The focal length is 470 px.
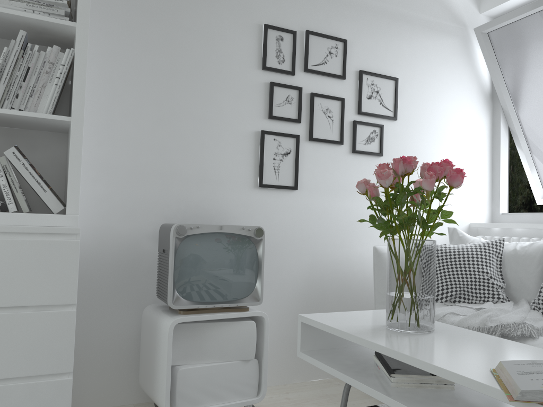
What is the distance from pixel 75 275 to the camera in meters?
1.70

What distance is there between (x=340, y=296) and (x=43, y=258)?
1.64 metres

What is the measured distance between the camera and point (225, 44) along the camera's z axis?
2.45 meters

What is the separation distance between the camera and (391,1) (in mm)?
2947

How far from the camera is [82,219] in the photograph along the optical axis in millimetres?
2125

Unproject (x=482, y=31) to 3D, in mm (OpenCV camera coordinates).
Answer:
(1400, -1143, 3124)

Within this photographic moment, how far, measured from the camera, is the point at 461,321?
202 centimetres

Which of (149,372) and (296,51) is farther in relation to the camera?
(296,51)

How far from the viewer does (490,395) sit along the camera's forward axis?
3.41 ft

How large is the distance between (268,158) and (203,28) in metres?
0.74

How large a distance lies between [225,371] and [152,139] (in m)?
1.13

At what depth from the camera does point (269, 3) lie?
8.44 feet

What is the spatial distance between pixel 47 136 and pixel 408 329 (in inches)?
66.3

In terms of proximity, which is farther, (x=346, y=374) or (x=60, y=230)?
(x=60, y=230)

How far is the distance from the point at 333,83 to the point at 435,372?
1918 mm

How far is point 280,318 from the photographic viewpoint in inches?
100

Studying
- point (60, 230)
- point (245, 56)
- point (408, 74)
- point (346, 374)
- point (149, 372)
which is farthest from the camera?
point (408, 74)

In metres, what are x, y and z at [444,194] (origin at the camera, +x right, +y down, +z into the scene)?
(0.57, -0.03, 1.56)

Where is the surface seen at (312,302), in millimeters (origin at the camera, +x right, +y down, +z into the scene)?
(227, 553, 2632)

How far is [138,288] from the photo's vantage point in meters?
2.22

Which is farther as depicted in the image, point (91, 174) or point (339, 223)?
point (339, 223)

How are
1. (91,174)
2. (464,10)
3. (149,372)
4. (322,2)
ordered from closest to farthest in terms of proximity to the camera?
(149,372) < (91,174) < (322,2) < (464,10)

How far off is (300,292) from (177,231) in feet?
3.16
